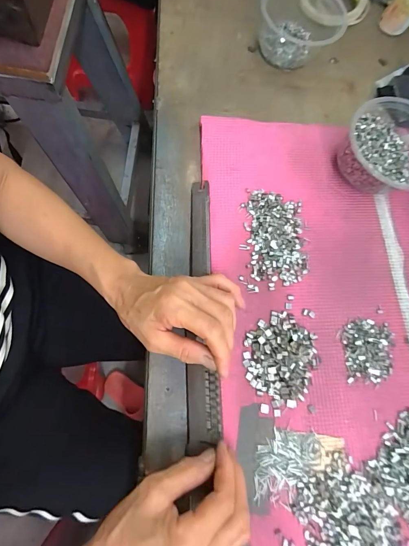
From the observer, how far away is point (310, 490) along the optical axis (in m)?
0.339

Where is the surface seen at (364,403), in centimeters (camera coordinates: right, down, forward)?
(15.9, 12.6, 36.8)

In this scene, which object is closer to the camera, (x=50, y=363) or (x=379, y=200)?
(x=379, y=200)

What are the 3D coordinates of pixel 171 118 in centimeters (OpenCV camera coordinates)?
(-4.7, -21.3, 38.4)

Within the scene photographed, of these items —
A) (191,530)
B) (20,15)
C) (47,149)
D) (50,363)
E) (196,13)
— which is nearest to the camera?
(191,530)

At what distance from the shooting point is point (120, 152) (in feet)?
3.339

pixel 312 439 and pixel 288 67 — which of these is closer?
pixel 312 439

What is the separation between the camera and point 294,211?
384mm

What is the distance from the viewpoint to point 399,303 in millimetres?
395

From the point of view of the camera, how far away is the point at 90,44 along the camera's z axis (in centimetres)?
58.0

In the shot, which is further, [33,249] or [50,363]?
[50,363]

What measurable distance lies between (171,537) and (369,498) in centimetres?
20.3

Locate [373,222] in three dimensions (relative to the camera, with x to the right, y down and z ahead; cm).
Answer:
(20.2, -7.0, 40.8)

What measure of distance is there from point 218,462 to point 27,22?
57.6cm

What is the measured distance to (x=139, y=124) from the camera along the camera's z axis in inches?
36.20

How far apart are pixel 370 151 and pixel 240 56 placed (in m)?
0.232

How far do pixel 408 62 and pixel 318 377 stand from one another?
1.563 feet

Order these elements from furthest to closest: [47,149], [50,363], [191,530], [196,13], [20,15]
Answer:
[47,149]
[50,363]
[196,13]
[20,15]
[191,530]

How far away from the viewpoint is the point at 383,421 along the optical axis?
0.368m

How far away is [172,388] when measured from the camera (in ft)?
1.106

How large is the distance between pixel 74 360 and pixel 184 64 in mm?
509

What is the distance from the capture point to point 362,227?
40.4 cm

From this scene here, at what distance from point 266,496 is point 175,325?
0.187 meters
